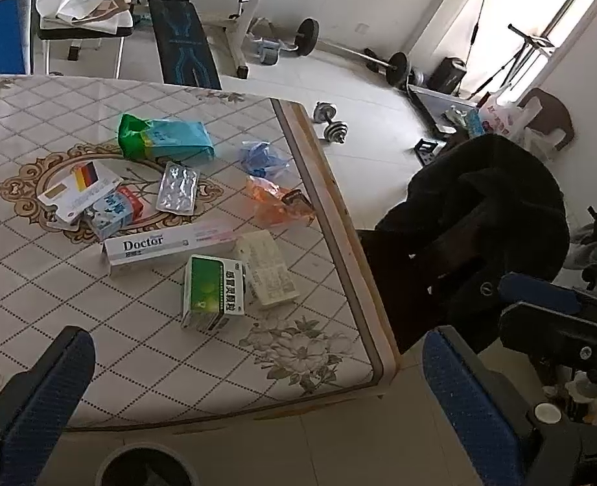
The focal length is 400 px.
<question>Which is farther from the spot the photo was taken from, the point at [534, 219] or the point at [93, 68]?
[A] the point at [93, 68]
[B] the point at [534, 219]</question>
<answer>[A]</answer>
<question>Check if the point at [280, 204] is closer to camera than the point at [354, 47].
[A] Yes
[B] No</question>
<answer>[A]</answer>
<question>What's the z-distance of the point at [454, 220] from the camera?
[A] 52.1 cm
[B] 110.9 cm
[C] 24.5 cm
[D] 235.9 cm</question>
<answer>[B]</answer>
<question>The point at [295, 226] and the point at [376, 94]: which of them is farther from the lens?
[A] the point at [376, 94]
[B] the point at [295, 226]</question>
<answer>[A]</answer>
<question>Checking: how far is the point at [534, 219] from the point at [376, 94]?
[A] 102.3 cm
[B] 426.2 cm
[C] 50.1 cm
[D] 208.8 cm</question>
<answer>[D]</answer>
